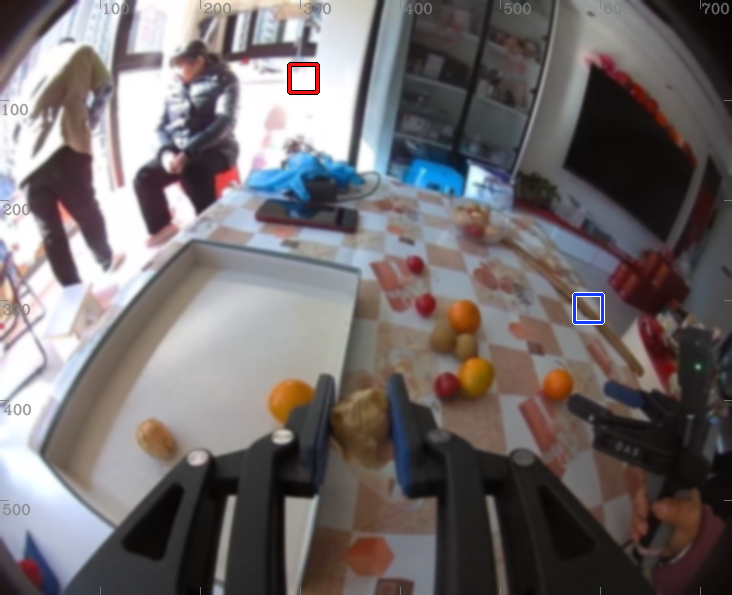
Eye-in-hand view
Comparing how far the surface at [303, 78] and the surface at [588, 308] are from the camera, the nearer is the surface at [588, 308].
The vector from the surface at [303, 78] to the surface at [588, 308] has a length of 1.65 metres.
